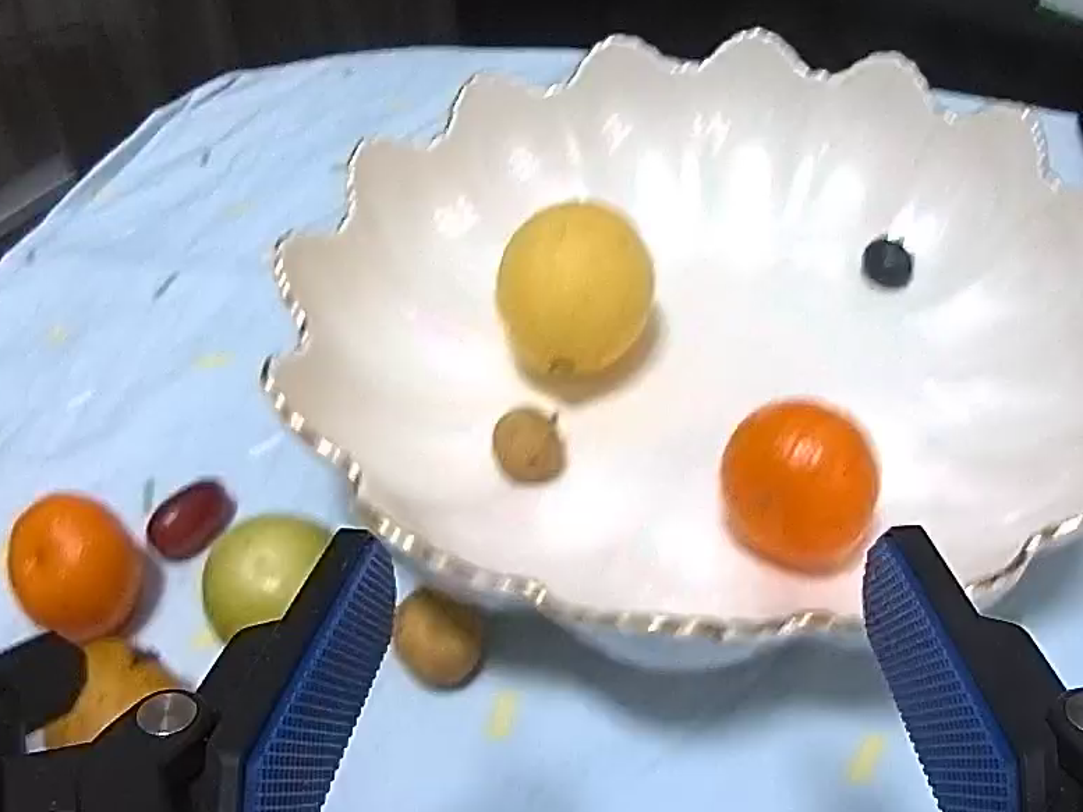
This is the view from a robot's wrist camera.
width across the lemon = 5.1 centimeters.
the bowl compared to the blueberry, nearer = The bowl.
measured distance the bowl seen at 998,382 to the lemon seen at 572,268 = 14.9 centimeters.
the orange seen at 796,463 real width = 4.3 centimeters.
